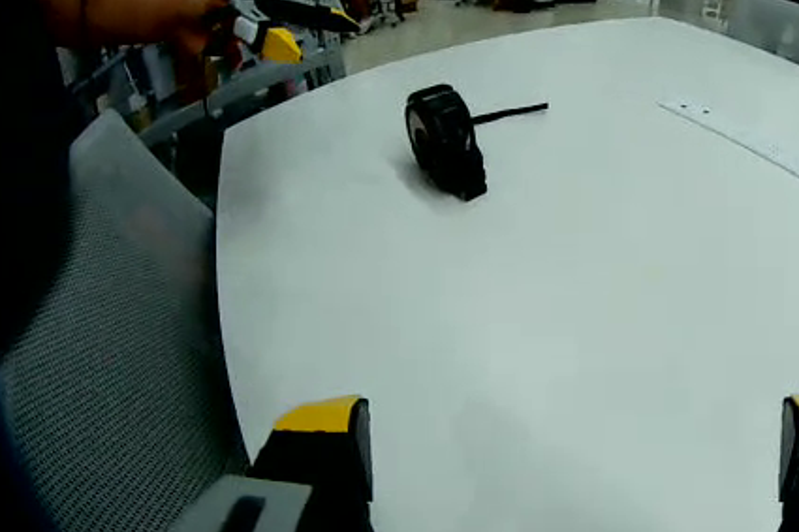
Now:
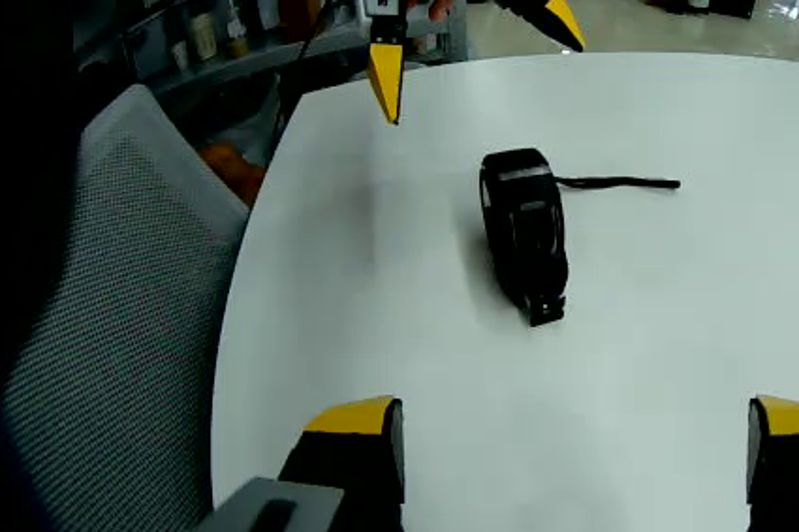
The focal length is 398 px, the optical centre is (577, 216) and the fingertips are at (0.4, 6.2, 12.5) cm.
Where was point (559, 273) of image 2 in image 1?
[477, 161]
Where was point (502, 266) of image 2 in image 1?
[433, 171]
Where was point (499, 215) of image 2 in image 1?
[427, 128]
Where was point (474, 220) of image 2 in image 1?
[404, 156]
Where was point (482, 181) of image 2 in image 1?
[409, 114]
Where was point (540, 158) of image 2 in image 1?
[451, 89]
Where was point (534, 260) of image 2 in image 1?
[458, 151]
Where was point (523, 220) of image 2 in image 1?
[447, 119]
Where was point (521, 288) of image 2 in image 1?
[452, 180]
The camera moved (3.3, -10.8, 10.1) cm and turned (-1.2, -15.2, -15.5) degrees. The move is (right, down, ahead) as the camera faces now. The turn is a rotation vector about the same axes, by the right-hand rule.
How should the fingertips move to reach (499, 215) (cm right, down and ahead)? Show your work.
In image 1: (427, 128)
Lens distortion: too large to triangulate
Estimated depth: about 24.8 cm
Right of the camera = (x - centre x) * depth / focal length = (499 - 577) * 24.8 / 398 = -4.9 cm
Down from the camera = (y - centre y) * depth / focal length = (215 - 216) * 24.8 / 398 = -0.1 cm
Offset = (right, down, depth) - fingertips = (-4.9, -0.1, 24.8) - (0.4, 6.2, 12.5) = (-5.3, -6.3, 12.3) cm
Between the fingers? no
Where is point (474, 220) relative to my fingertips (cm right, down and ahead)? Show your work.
In image 1: (404, 156)
Lens distortion: too large to triangulate
Estimated depth: about 33.2 cm
Right of the camera = (x - centre x) * depth / focal length = (474 - 577) * 33.2 / 398 = -8.6 cm
Down from the camera = (y - centre y) * depth / focal length = (220 - 216) * 33.2 / 398 = 0.3 cm
Offset = (right, down, depth) - fingertips = (-8.6, 0.3, 33.2) - (0.4, 6.2, 12.5) = (-9.0, -5.9, 20.7) cm
Between the fingers? no
